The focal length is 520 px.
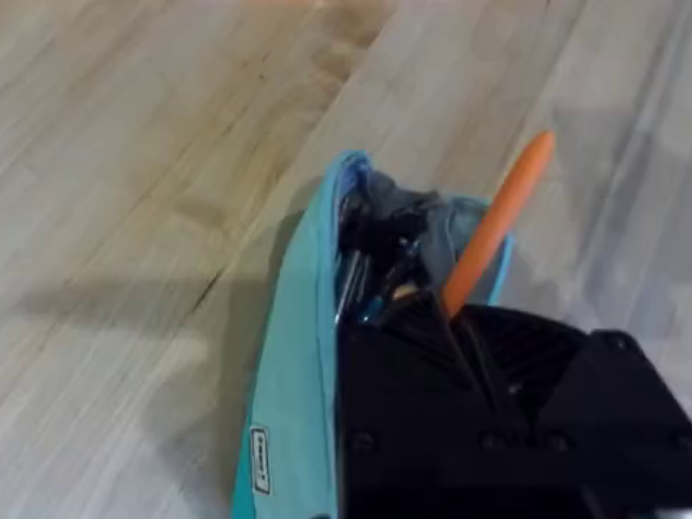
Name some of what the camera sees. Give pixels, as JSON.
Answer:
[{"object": "orange pen", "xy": [502, 216]}]

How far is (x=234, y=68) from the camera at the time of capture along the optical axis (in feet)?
1.202

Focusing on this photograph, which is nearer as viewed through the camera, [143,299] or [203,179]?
[143,299]

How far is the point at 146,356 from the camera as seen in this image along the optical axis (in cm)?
30.6

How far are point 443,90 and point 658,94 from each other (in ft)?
0.714

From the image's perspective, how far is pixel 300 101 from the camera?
0.375 metres

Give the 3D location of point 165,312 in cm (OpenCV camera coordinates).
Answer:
(-11.0, 3.2, 31.5)

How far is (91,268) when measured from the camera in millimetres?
309

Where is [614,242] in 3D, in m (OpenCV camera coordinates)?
(0.216, -0.013, 0.432)

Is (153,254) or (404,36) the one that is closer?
(153,254)

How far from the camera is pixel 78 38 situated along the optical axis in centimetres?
33.9

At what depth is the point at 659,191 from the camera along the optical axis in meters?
0.460

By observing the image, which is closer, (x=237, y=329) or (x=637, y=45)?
(x=237, y=329)

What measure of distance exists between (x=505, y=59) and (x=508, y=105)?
4.2 centimetres

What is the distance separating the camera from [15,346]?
28.7 centimetres

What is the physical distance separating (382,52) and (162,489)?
1.107ft

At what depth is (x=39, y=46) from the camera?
330mm

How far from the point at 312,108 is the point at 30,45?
18.5 cm
